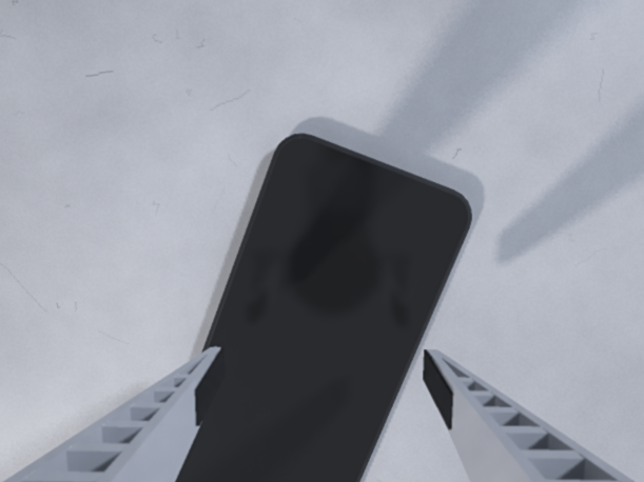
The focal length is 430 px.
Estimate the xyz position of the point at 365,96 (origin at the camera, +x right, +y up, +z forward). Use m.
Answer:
(0.016, 0.053, 0.159)

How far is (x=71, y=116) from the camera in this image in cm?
16.2

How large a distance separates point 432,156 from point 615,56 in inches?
2.82

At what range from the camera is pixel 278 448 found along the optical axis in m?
0.167

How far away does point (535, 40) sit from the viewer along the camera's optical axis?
0.155 m

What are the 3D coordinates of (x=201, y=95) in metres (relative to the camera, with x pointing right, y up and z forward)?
(-0.045, 0.054, 0.160)

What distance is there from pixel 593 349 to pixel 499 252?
2.10 inches

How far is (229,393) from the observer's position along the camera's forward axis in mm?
165

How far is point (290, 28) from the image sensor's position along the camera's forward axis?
0.513 feet

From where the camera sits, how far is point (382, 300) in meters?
0.159

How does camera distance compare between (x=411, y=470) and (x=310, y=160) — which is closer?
(x=310, y=160)

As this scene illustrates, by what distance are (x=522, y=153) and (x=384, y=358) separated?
0.299 ft

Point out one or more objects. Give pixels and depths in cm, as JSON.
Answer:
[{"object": "phone", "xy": [322, 320], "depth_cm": 16.1}]

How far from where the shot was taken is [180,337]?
0.172 metres

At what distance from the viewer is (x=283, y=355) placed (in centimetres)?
16.3

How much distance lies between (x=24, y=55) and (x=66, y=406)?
139 mm

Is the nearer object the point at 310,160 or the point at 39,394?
the point at 310,160
